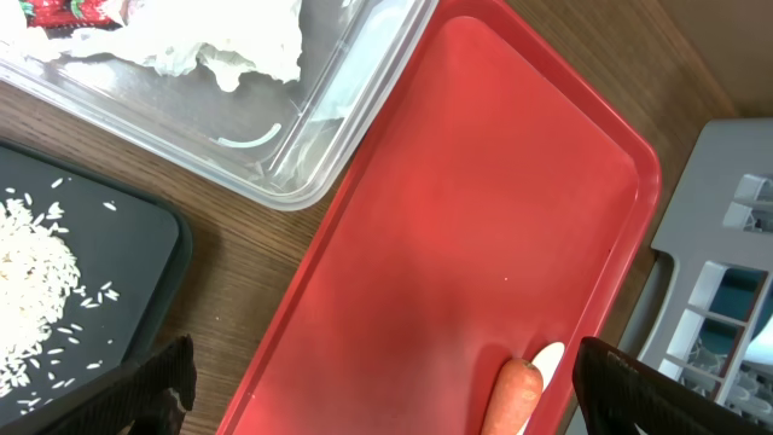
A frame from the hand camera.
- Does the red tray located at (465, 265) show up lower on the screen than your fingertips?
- no
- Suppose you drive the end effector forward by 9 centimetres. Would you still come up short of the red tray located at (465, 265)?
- yes
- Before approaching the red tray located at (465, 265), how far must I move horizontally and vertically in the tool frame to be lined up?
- right by 6.5 centimetres / down by 10.5 centimetres
